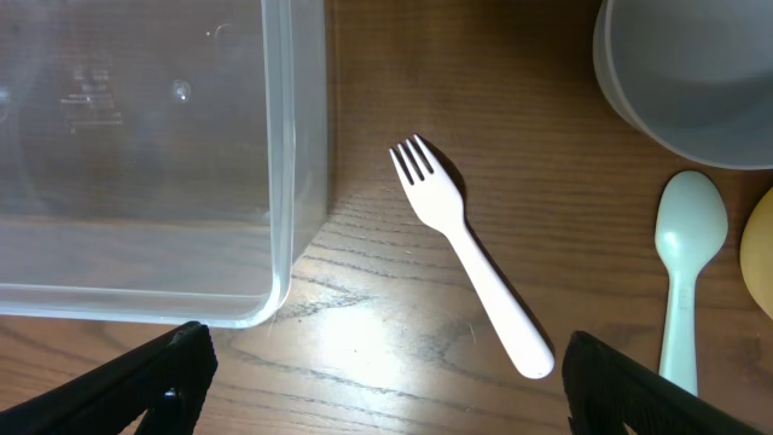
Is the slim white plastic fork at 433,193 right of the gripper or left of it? Should be right.
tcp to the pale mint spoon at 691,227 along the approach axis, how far 0.108m forward.
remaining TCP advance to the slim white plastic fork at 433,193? Roughly 0.129m ahead of the tips.
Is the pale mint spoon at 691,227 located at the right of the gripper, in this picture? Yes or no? yes
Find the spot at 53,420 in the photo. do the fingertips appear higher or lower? In the photo, the fingertips appear higher than the spot at 53,420.
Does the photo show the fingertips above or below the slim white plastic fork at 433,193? In the photo, the fingertips are below the slim white plastic fork at 433,193.
